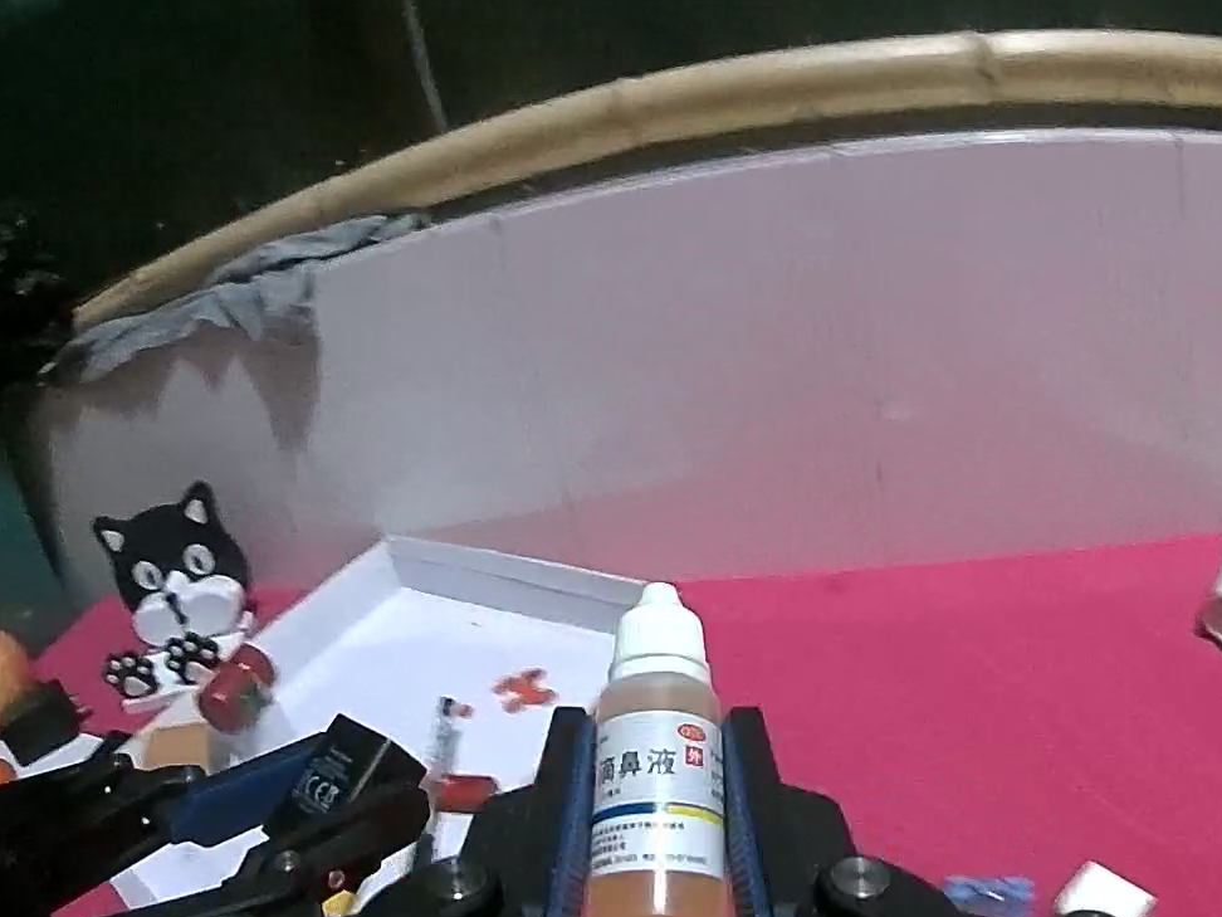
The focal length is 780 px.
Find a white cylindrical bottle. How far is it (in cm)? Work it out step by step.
Location: (659, 752)
Opposite edges: (594, 764), (723, 764)
Size in the image = 723 - 594 = 129 px
Actual size ~ 1.9 cm
Depth = focal length * actual size / size in the image = 780 * 1.9 / 129 = 11.5 cm
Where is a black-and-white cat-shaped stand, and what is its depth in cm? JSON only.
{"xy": [184, 576], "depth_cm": 52.8}
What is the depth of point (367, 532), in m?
0.547
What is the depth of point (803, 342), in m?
0.414
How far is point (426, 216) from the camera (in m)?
0.456
